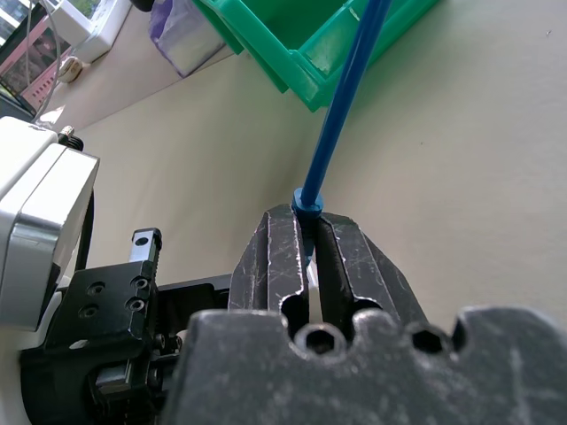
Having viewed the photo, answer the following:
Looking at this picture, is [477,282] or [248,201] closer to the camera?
[477,282]

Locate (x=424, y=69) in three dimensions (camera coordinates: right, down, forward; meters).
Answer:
(0.075, -0.075, 0.180)

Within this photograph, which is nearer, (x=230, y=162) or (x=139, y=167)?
(x=230, y=162)

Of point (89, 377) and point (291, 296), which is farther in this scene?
point (89, 377)

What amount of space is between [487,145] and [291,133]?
0.110 meters

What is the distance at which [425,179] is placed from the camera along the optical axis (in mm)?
153

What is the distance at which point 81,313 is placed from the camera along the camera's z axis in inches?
4.39

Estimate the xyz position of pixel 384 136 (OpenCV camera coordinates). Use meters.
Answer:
(0.053, -0.038, 0.176)

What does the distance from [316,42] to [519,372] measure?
163 millimetres

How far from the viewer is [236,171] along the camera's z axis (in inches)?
9.13

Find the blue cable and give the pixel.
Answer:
(331, 133)

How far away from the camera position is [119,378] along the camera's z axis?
104mm

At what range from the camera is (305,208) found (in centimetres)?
9.3

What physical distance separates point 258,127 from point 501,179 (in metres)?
0.153

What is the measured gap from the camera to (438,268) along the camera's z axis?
133 millimetres

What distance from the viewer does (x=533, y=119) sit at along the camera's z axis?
0.447 feet

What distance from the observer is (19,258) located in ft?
0.252

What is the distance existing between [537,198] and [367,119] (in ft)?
0.300
